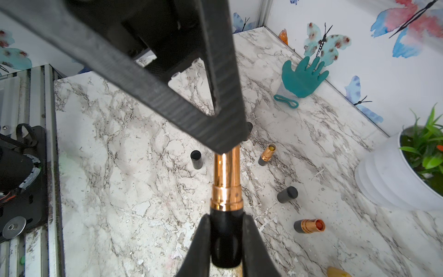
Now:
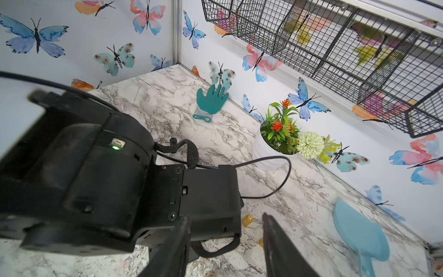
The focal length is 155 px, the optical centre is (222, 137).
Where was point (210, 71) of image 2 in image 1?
[306, 38]
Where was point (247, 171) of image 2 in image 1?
[344, 196]
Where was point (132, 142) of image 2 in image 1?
moved
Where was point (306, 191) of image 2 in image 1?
out of view
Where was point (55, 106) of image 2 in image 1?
moved
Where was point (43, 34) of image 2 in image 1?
out of view
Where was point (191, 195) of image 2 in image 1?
moved
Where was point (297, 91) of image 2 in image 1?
out of view
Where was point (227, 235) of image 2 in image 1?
moved
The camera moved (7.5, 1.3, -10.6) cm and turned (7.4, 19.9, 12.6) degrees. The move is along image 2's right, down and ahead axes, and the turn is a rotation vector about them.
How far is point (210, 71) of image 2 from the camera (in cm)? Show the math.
Match in image 1: (306, 38)
Lens distortion: small, but non-square pixels can throw off triangulation
Depth by eye ≈ 72.0 cm
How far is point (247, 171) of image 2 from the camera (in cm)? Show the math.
Match in image 1: (344, 196)
Lens distortion: small
Corrected for the turn = (344, 196) rotated by (-7.4, -19.9, -12.6) degrees = (286, 187)
Parallax in x = 286 - 247 = 39 px
Pixels from centre = 286 - 222 = 64 px
Depth = (focal length · move right - pixels from centre · move ahead) / parallax = (155 · 7.5 - 64 · (-10.6)) / 39 = (1162.5 - (-678.4)) / 39 = 1840.9 / 39 = 47.2 cm
